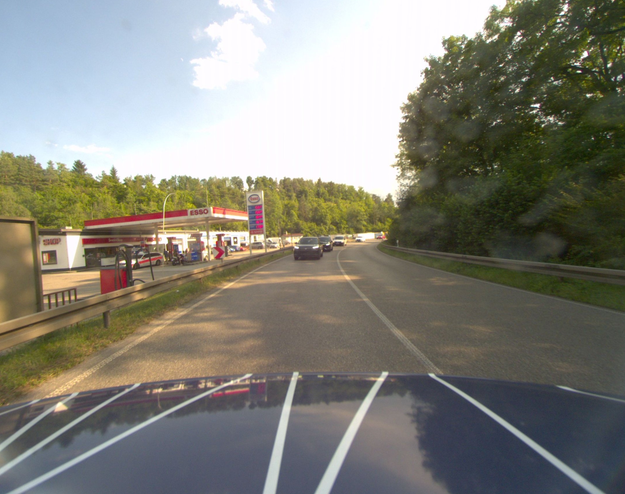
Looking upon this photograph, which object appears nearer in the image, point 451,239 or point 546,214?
point 546,214

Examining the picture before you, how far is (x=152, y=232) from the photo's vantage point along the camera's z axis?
35970mm

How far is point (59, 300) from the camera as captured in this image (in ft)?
15.6

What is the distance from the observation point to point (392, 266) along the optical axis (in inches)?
586

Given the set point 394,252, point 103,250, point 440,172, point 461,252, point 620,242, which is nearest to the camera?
point 620,242

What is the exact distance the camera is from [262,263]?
1668 cm

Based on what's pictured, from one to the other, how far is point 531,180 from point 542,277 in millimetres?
7785

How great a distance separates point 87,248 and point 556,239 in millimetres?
37427

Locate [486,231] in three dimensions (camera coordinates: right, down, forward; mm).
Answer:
(7936, -704, 12687)

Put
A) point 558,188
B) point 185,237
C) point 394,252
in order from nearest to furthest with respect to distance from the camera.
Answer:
point 558,188 < point 394,252 < point 185,237

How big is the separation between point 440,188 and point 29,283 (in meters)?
27.0

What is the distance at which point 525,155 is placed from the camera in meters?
12.2

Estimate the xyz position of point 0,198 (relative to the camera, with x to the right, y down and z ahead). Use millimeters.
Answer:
(-69592, -10692, 53974)

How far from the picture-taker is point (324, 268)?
14.1 metres

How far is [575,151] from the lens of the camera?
48.0 ft

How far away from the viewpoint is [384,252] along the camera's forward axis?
2667 cm

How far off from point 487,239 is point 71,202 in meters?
98.3

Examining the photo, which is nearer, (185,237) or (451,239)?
(451,239)

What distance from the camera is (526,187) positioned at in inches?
487

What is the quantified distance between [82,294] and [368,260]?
653 inches

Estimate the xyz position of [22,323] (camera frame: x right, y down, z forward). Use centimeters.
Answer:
(-480, 126, 408)

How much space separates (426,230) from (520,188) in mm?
7275
